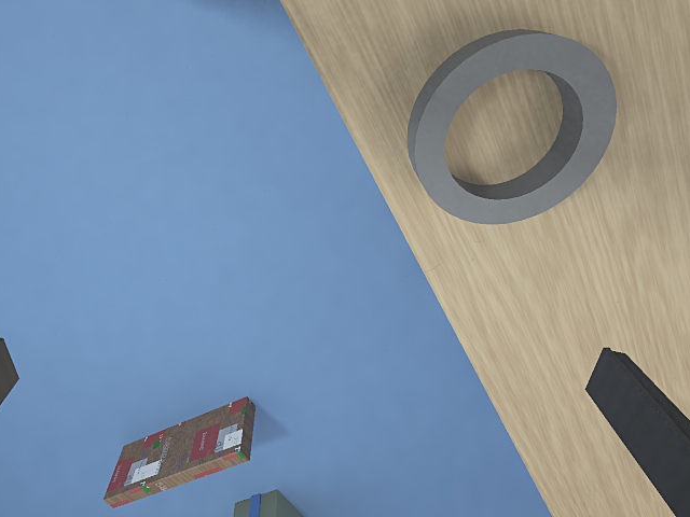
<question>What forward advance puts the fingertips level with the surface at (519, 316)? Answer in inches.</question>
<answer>9.4 in</answer>
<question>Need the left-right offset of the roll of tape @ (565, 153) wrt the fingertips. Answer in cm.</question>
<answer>16.1 cm to the right</answer>
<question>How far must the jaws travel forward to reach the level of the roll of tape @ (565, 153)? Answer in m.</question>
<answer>0.219 m</answer>
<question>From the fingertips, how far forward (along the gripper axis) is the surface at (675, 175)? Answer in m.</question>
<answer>0.236 m</answer>
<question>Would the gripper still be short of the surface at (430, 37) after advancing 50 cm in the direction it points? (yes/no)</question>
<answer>no</answer>
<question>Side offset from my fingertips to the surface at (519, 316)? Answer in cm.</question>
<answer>17.6 cm to the right</answer>
